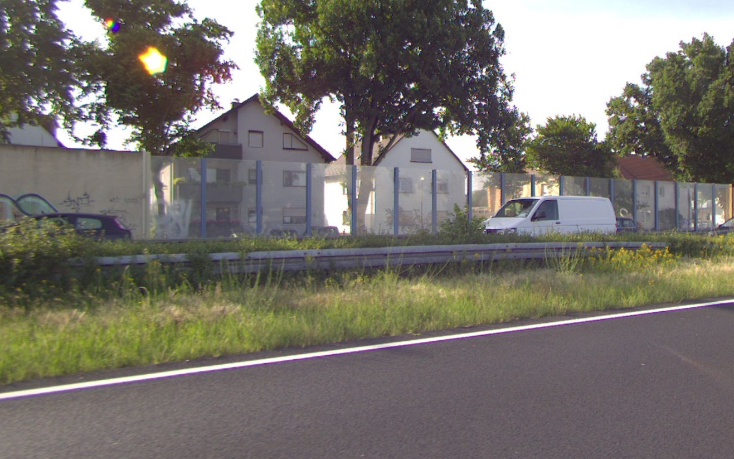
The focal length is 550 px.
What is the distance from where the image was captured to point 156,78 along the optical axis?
21212mm

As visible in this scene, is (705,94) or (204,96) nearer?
(204,96)

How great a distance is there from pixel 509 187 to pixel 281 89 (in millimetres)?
14793

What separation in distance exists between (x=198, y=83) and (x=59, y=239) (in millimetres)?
15491

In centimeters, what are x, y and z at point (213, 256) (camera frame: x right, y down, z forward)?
(-217, 36, 820)

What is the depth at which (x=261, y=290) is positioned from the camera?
23.8 feet

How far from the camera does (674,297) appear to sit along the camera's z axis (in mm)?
8081

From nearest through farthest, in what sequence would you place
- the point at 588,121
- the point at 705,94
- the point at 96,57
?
the point at 96,57
the point at 588,121
the point at 705,94

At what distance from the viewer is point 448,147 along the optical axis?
51.6 metres

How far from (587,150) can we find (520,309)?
28006mm

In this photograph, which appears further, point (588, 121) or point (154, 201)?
point (588, 121)

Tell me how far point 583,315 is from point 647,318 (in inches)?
32.9

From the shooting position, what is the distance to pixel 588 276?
29.7 feet

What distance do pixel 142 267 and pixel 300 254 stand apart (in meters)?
2.19

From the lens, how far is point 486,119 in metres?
28.3

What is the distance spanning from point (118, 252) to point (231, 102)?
41463mm

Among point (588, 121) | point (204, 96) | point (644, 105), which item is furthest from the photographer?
point (644, 105)

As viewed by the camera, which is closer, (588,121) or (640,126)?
(588,121)

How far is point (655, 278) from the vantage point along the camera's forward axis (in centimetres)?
928

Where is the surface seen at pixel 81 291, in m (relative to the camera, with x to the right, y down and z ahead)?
(-3.40, 0.70, 7.11)

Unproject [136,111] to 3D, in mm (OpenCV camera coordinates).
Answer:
(-9393, -4698, 23777)

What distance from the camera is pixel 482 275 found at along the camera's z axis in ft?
30.2

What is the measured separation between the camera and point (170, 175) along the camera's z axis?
39.1m
